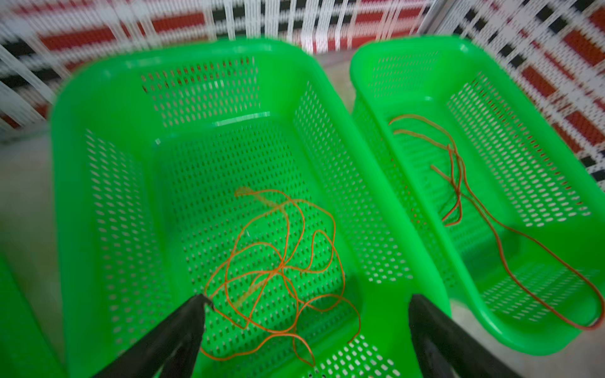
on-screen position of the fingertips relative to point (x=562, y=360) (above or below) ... Above.
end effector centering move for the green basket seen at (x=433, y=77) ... Right: 23.5 centimetres, then up: 7.9 centimetres.
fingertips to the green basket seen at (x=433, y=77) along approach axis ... 37.0 centimetres.
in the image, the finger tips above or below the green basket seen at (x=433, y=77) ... Below.
